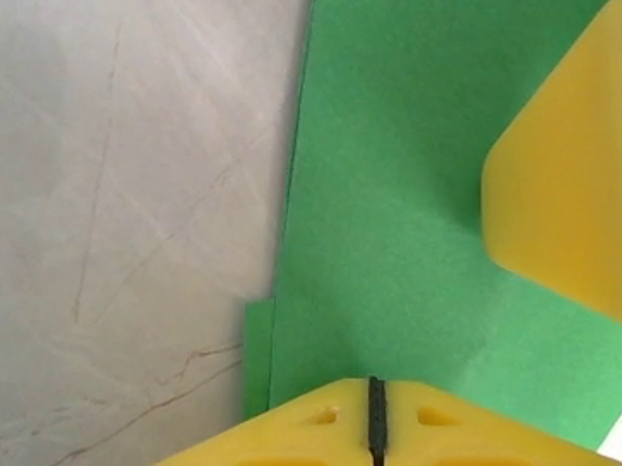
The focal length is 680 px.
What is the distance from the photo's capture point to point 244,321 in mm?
93

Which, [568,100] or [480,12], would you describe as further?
[480,12]

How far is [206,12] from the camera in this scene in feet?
0.28

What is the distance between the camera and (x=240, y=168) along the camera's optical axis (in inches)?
3.52

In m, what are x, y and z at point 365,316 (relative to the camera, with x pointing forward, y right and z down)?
(0.100, 0.008, 0.012)

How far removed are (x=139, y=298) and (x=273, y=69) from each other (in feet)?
0.11

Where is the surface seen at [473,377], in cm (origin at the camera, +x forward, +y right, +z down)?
(11.2, 2.7, 2.4)

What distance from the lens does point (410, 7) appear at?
0.315 feet

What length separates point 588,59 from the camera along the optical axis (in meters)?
0.07

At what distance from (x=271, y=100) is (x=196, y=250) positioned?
0.87 inches

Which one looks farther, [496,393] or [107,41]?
[496,393]

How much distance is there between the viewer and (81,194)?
3.18 inches

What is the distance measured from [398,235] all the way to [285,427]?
0.111ft

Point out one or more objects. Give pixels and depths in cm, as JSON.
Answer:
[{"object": "green paper", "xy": [417, 93], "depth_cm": 9.8}, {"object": "table", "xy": [41, 93], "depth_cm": 7.7}]

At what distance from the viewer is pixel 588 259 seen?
6.6 centimetres

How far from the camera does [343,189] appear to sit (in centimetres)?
9.5

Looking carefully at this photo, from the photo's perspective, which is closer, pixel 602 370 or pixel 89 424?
pixel 89 424
